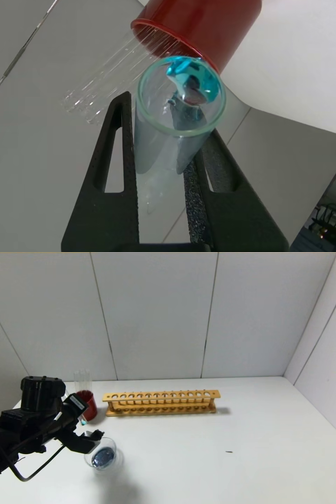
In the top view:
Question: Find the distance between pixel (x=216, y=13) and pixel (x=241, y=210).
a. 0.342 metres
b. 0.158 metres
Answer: b

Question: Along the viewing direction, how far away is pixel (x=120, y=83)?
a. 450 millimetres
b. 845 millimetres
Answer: a

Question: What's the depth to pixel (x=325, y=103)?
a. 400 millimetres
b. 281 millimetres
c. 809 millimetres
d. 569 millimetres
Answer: a

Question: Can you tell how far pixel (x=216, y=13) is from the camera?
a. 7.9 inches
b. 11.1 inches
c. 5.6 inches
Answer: a

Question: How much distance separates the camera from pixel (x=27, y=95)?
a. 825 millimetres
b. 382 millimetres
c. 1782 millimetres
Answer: b

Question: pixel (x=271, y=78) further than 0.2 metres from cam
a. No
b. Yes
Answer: b

